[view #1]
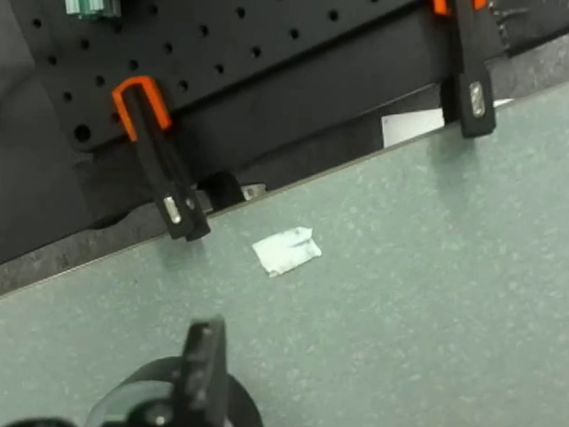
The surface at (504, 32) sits 415 mm from the camera.
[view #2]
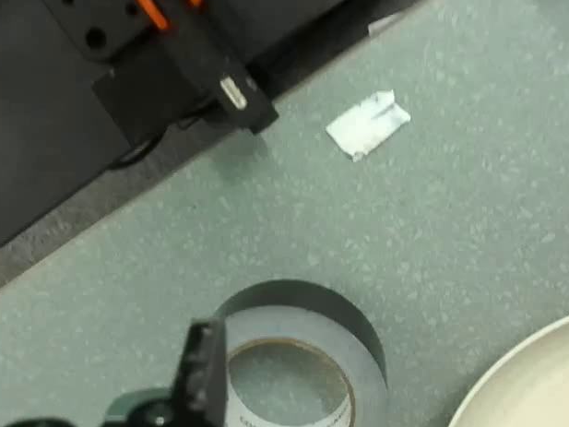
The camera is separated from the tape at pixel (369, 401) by 359 mm.
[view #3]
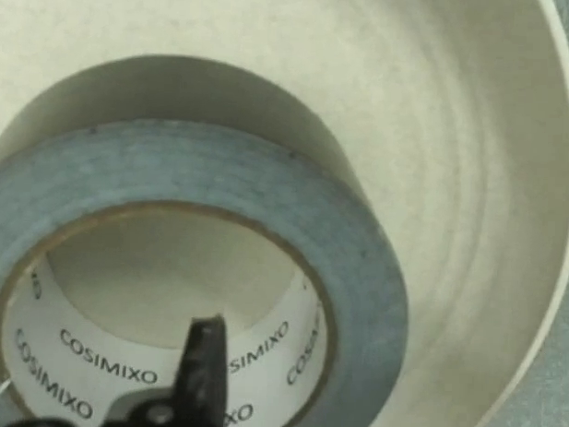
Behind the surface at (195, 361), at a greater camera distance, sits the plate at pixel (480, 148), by 52 mm.
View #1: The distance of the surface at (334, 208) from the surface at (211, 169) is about 87 mm.
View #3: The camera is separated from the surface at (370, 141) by 192 mm.
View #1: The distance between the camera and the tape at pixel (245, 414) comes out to 448 mm.
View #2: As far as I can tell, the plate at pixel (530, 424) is 395 mm from the camera.
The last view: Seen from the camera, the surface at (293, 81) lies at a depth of 183 mm.
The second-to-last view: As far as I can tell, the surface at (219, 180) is 400 mm from the camera.
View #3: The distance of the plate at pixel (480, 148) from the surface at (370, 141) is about 30 mm.
